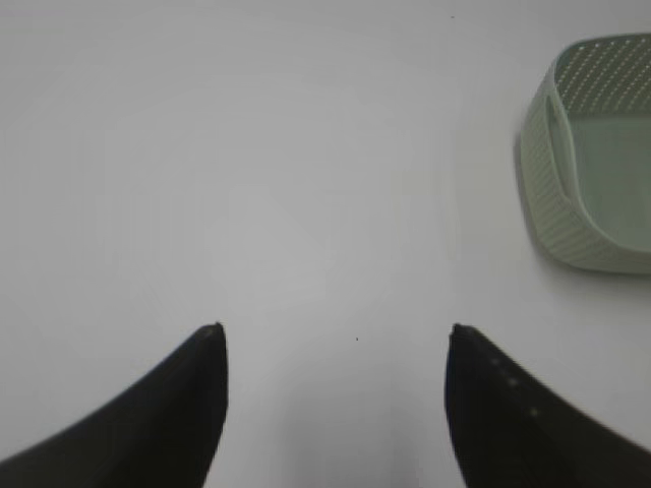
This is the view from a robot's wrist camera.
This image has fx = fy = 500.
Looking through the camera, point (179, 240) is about 377 mm away.
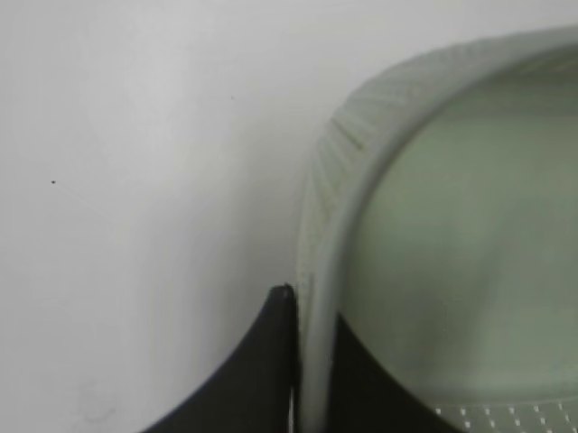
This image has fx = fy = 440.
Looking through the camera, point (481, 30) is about 229 mm away.
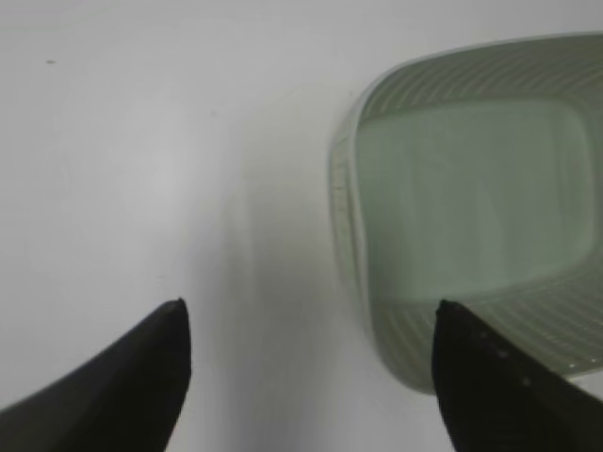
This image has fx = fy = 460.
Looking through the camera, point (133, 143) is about 264 mm away.
